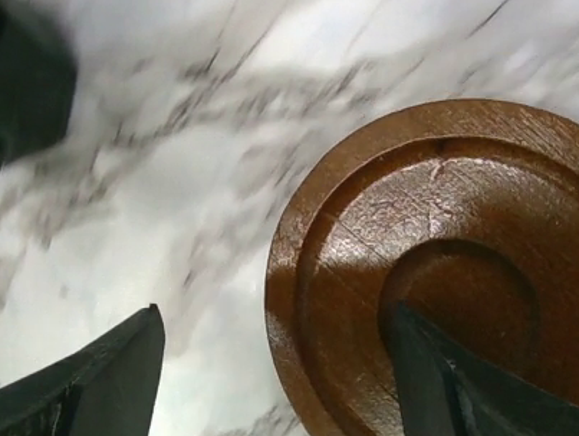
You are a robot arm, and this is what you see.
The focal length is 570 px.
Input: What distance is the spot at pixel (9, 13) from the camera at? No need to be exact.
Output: 188 millimetres
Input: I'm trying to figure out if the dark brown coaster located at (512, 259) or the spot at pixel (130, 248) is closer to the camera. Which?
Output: the dark brown coaster located at (512, 259)
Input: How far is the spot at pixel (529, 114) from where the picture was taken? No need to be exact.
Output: 127 millimetres
